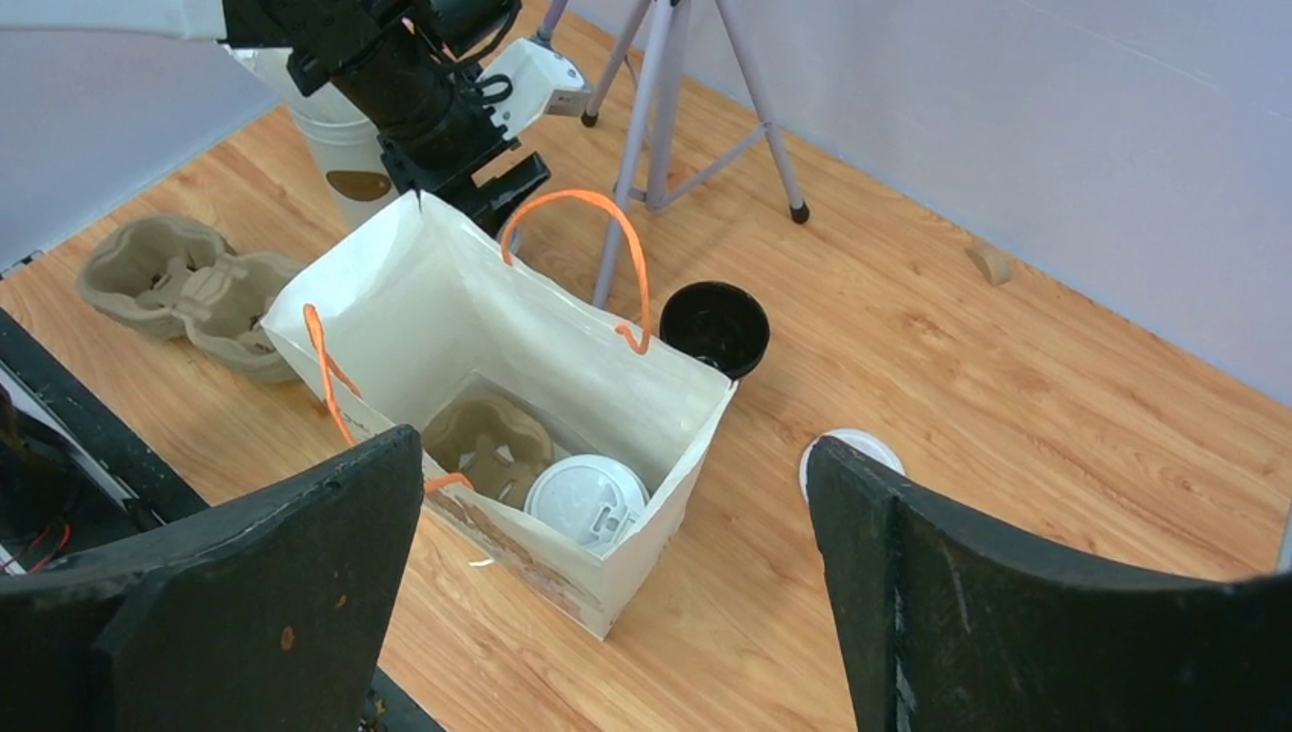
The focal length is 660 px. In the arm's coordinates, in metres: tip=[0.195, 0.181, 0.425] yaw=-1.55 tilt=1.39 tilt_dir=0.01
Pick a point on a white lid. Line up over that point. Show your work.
White lid: pixel (585, 499)
Spot straight below the gripper: (599, 647)
Error right in the picture ≈ -0.013 m
Error up in the picture ≈ 0.082 m
Picture right, in the arm's axes = (cos(yaw), sin(yaw)) = (cos(-1.55), sin(-1.55)) = (0.021, -1.000)
Picture up, in the arm's axes = (-sin(yaw), cos(yaw)) = (1.000, 0.021)
Move = error right · picture right + error up · picture up = -0.013 · (0.021, -1.000) + 0.082 · (1.000, 0.021) = (0.082, 0.015) m
Goal = tip + move = (0.195, 0.181) + (0.082, 0.015) = (0.277, 0.196) m
Distance to move = √(0.082² + 0.015²) = 0.083 m
Lined up before moving (within 0.02 m)? 0.083 ≥ 0.02, so no
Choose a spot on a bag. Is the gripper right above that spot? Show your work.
Bag: pixel (415, 319)
Spot straight below the gripper: (599, 647)
Error right in the picture ≈ -0.125 m
Error up in the picture ≈ 0.173 m
Picture right, in the arm's axes = (cos(yaw), sin(yaw)) = (cos(-1.55), sin(-1.55)) = (0.021, -1.000)
Picture up, in the arm's axes = (-sin(yaw), cos(yaw)) = (1.000, 0.021)
Move = error right · picture right + error up · picture up = -0.125 · (0.021, -1.000) + 0.173 · (1.000, 0.021) = (0.170, 0.129) m
Goal = tip + move = (0.195, 0.181) + (0.170, 0.129) = (0.365, 0.310) m
Distance to move = √(0.170² + 0.129²) = 0.213 m
Lined up (within 0.02 m)? 0.213 ≥ 0.02, so no
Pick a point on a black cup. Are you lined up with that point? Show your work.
Black cup: pixel (715, 327)
Spot straight below the gripper: (599, 647)
Error right in the picture ≈ 0.093 m
Error up in the picture ≈ 0.253 m
Picture right, in the arm's axes = (cos(yaw), sin(yaw)) = (cos(-1.55), sin(-1.55)) = (0.021, -1.000)
Picture up, in the arm's axes = (-sin(yaw), cos(yaw)) = (1.000, 0.021)
Move = error right · picture right + error up · picture up = 0.093 · (0.021, -1.000) + 0.253 · (1.000, 0.021) = (0.255, -0.088) m
Goal = tip + move = (0.195, 0.181) + (0.255, -0.088) = (0.450, 0.093) m
Distance to move = √(0.255² + (-0.088)²) = 0.270 m
Lined up (within 0.02 m)? 0.270 ≥ 0.02, so no
